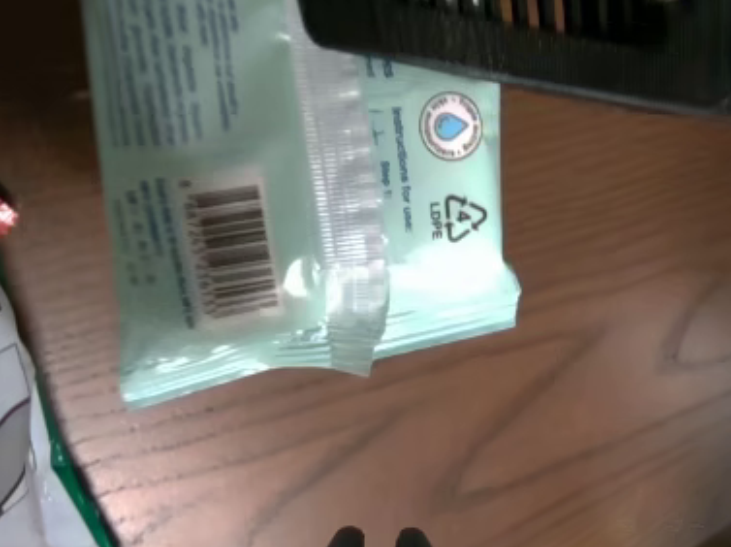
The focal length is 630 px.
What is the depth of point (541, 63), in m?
0.108
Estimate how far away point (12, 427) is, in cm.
15.7
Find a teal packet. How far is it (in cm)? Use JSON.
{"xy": [233, 123], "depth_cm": 10.8}
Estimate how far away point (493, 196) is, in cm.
12.4
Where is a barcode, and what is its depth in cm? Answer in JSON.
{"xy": [227, 235], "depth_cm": 11.4}
